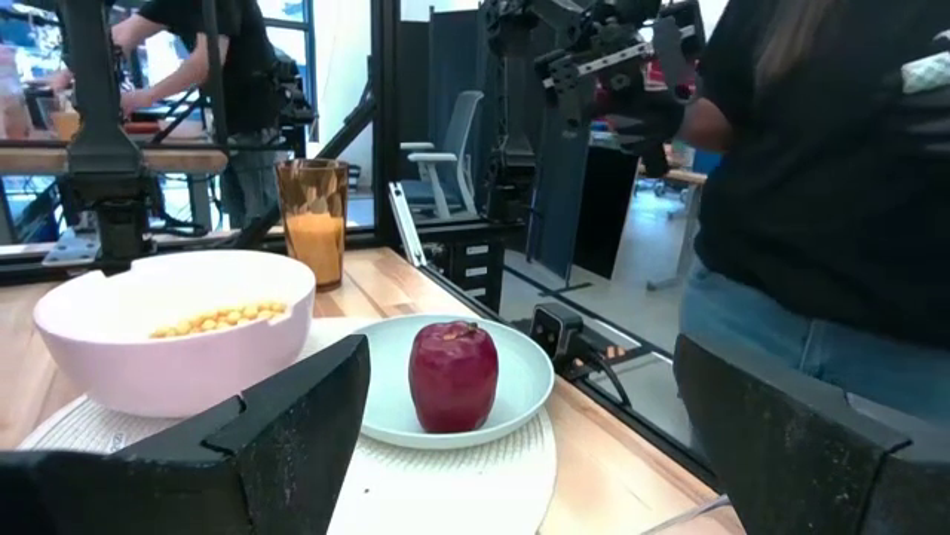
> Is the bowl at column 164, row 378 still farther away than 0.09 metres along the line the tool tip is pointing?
yes
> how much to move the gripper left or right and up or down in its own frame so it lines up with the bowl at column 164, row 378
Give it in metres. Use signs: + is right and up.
(-0.216, -0.115)
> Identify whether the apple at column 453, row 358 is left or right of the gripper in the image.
left
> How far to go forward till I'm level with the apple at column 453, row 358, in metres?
0.189
